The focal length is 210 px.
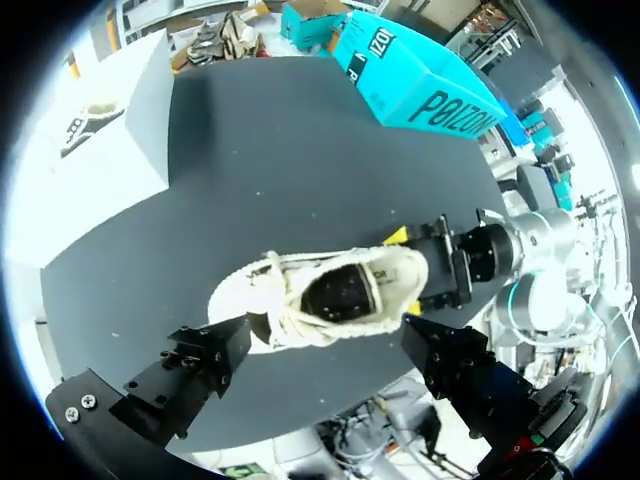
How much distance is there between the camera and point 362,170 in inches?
12.69

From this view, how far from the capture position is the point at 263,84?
0.300 metres

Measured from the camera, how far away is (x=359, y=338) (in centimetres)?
26.4

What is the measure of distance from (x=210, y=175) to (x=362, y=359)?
32.3 cm

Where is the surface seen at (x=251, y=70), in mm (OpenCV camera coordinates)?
(-149, -354, 299)

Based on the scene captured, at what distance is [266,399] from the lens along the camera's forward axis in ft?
0.679

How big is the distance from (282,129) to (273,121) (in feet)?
0.075

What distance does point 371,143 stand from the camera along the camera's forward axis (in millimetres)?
345

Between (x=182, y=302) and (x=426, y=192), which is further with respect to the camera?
(x=426, y=192)

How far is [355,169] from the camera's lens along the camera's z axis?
31.8 cm

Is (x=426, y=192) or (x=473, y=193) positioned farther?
(x=473, y=193)

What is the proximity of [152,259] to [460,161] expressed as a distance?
67.9cm

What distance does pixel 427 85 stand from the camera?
0.240 m

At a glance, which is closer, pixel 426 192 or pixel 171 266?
pixel 171 266

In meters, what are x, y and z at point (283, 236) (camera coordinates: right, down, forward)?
(-0.051, -0.011, 0.259)

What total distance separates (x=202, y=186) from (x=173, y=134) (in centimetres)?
11.8

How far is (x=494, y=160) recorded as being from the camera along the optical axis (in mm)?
893

